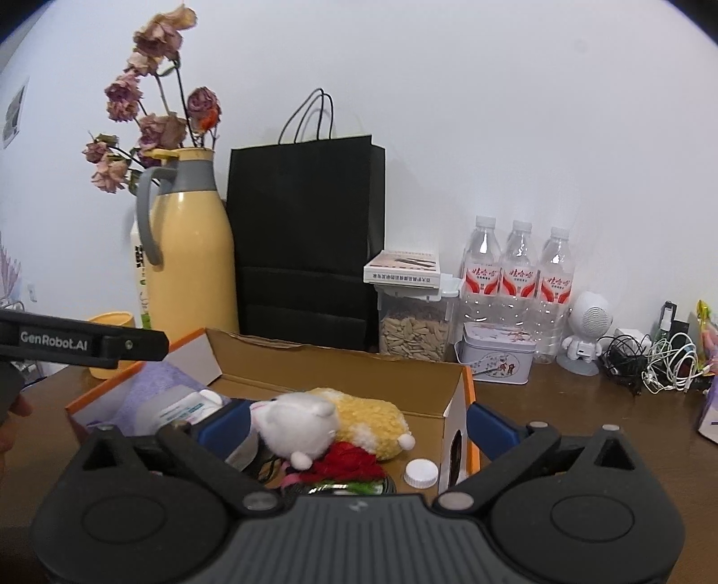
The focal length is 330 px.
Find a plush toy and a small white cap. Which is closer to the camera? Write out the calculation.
Plush toy: at (297, 424), depth: about 21.4 cm
Small white cap: at (422, 473), depth: about 26.1 cm
Depths: 21.4 < 26.1
Answer: plush toy
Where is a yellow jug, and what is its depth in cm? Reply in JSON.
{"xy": [185, 236], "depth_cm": 37.4}
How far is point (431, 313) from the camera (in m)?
0.443
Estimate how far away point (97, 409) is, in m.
0.230
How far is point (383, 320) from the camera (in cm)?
47.0
